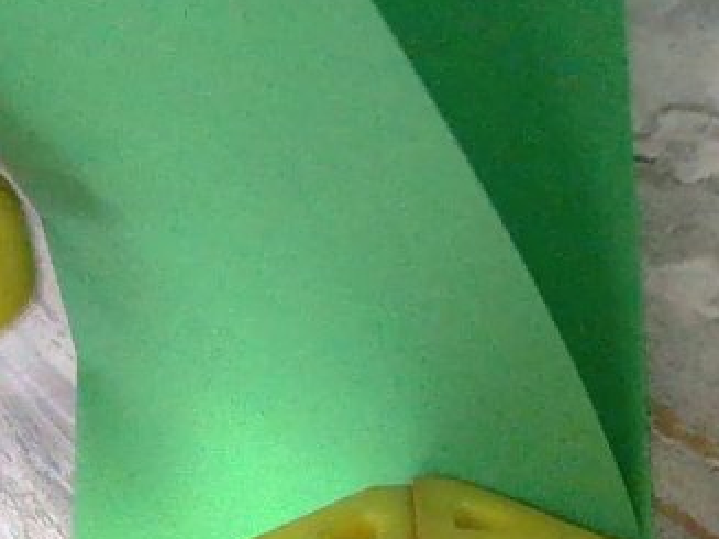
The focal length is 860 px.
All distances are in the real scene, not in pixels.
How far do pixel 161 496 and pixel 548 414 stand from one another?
0.259 ft

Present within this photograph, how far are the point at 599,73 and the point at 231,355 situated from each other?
0.064m

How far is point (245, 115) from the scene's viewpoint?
0.308 ft

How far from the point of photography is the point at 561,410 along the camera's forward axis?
0.253ft

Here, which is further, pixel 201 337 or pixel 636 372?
pixel 201 337

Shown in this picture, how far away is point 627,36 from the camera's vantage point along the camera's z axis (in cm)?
6.2

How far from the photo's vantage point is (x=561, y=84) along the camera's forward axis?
0.219 ft

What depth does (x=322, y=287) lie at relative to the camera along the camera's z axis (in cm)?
9.4

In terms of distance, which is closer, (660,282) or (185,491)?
(660,282)

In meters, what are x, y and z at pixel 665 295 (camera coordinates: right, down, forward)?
(0.024, 0.002, 0.067)

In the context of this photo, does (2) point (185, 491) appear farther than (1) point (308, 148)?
Yes

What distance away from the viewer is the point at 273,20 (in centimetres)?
8.6

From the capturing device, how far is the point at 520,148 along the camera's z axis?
7.1 centimetres

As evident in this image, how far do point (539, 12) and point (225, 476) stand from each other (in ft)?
0.266

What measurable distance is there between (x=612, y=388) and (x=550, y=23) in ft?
0.102

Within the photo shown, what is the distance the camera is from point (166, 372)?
0.409 feet

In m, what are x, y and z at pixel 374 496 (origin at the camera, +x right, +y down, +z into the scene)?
(0.002, 0.022, 0.088)

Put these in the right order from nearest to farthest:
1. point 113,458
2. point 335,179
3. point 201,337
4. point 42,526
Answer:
1. point 335,179
2. point 201,337
3. point 113,458
4. point 42,526

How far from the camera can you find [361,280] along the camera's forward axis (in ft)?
0.293

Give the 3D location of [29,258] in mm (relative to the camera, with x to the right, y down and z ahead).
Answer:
(-38, -1, 102)

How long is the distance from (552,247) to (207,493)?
75 mm

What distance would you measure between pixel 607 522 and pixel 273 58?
55 mm

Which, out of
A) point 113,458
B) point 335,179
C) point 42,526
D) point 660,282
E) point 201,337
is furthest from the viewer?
point 42,526
